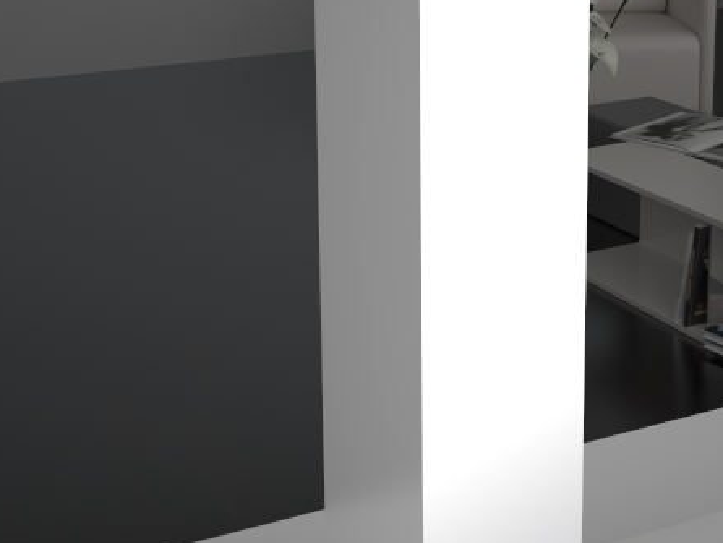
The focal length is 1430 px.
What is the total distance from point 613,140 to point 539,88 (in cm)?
361

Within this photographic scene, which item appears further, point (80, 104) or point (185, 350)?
point (80, 104)

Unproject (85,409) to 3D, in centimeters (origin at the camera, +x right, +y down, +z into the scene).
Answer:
(-59, 28, 317)

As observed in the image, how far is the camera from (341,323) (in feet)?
2.25

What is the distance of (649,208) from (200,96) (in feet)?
8.04

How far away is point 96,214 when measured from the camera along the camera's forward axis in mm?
4420

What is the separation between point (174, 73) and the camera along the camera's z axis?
628cm

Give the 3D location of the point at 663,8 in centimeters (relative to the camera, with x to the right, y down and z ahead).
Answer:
(119, -103, 552)

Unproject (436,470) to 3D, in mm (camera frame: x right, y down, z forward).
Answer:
(32, 83, 628)

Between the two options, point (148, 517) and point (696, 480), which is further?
point (148, 517)

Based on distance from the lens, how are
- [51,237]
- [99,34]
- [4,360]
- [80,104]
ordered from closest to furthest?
[4,360] < [51,237] < [80,104] < [99,34]

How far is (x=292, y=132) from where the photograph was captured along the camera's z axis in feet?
17.4

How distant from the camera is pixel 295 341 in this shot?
3.48 m

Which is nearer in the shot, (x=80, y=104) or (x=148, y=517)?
(x=148, y=517)

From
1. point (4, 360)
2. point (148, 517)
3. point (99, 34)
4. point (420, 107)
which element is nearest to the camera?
point (420, 107)

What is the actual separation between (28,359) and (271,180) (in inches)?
57.8

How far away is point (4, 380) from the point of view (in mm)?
3318

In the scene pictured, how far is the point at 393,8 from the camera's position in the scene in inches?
22.8

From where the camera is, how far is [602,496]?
1001 mm

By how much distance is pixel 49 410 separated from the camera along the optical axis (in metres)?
3.17

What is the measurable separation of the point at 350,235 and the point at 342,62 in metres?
0.08

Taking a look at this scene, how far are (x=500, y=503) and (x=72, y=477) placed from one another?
7.70 feet

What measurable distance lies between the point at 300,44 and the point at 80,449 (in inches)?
156
